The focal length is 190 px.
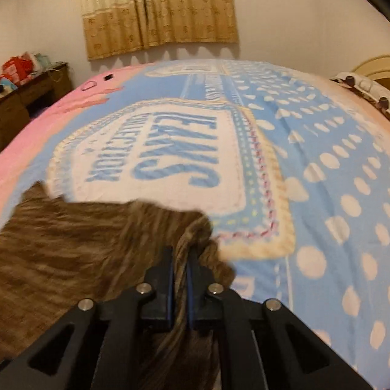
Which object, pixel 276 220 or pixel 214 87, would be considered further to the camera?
pixel 214 87

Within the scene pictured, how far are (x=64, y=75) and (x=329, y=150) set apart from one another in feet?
7.22

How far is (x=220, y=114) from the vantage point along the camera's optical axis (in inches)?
11.56

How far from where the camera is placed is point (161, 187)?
183 mm

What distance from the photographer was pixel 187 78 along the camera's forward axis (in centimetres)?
48.7

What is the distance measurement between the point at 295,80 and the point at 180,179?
2.239 feet

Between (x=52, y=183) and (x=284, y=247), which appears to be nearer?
(x=284, y=247)

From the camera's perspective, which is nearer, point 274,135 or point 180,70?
point 274,135

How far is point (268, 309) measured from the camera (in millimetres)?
62

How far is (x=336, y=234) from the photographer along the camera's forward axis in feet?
0.45

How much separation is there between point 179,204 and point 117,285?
88mm

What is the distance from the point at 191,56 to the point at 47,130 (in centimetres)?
161.8

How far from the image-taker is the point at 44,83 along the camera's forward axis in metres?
1.06

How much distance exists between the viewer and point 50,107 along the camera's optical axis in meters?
0.51

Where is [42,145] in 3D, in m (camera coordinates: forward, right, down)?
(0.283, -0.310, -0.111)

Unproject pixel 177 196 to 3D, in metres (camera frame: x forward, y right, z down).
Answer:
(0.175, -0.016, 0.001)

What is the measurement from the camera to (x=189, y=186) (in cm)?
18.3

